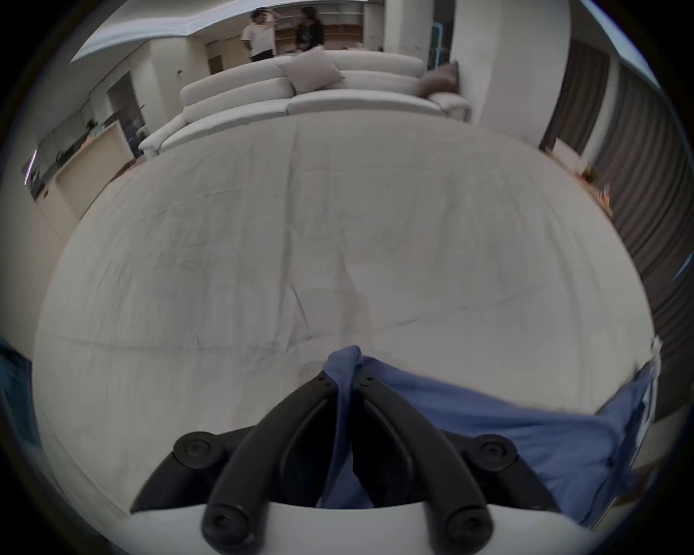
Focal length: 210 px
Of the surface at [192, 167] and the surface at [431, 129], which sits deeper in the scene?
surface at [431, 129]
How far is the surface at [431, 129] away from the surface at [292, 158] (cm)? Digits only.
33.5
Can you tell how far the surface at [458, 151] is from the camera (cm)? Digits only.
30.9
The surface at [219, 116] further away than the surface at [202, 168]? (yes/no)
yes
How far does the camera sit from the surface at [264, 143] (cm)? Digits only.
30.1
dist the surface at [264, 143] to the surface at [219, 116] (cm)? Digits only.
152.4
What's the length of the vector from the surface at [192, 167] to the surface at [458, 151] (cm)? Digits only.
51.4
